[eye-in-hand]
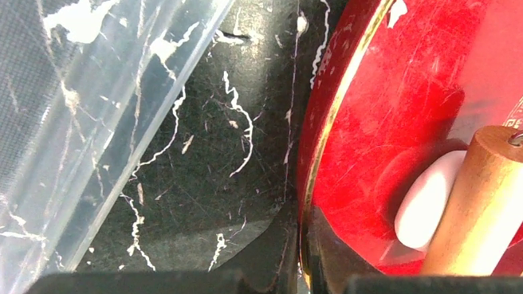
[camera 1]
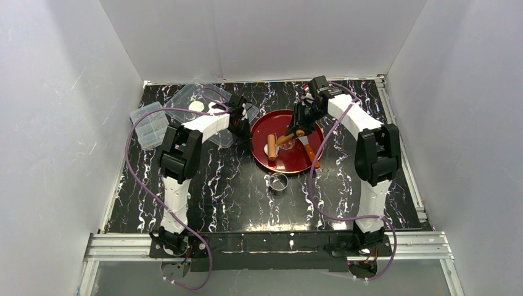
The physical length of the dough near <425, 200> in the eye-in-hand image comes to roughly 5 centimeters.
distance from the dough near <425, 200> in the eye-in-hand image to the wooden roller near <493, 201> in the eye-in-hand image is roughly 3 centimeters
